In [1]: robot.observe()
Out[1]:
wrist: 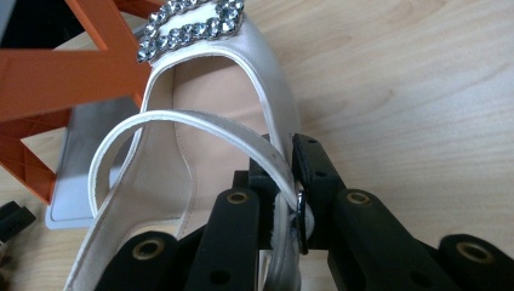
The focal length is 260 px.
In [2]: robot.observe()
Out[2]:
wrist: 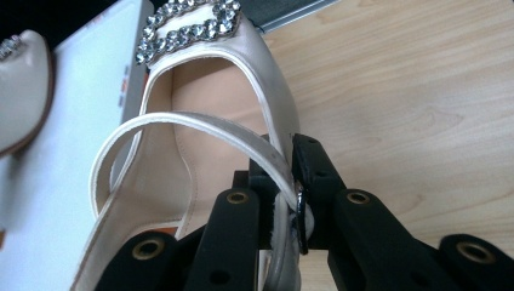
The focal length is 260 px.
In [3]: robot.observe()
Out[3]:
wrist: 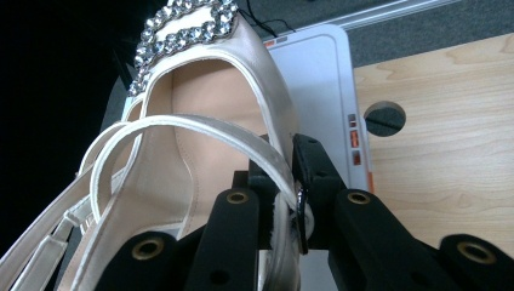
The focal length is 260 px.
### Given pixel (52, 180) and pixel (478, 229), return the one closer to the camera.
pixel (478, 229)

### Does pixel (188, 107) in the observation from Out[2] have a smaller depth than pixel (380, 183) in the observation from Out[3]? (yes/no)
yes

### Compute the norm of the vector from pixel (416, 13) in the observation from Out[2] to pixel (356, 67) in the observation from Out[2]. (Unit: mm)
80

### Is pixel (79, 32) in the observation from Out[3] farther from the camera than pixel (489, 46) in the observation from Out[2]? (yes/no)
yes

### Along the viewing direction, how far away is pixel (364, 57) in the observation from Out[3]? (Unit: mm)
1043

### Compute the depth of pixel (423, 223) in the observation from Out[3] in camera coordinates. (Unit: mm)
283

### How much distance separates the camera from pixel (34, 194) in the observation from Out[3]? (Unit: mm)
1111

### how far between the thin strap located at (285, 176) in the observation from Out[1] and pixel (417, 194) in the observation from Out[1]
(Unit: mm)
128

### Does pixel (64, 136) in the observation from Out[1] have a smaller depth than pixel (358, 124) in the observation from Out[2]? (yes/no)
no

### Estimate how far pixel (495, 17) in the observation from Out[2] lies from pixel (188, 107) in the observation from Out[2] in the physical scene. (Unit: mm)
283

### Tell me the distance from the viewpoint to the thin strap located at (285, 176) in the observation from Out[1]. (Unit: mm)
83

